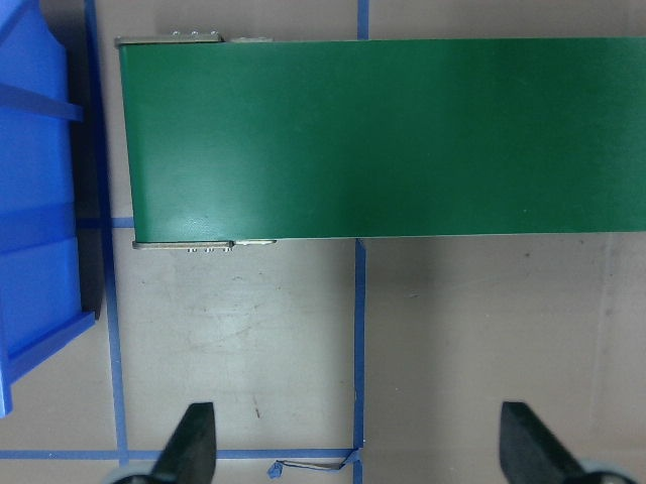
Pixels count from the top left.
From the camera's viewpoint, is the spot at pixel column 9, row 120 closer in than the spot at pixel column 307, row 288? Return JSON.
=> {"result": true}
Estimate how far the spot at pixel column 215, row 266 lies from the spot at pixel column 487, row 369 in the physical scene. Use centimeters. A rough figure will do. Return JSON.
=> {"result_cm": 29}
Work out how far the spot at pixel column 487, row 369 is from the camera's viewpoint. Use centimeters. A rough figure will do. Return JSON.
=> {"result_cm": 47}
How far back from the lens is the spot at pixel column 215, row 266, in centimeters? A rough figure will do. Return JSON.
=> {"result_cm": 45}
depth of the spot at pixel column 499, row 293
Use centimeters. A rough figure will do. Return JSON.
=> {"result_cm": 46}
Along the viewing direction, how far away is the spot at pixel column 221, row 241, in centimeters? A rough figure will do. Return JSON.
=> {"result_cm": 37}
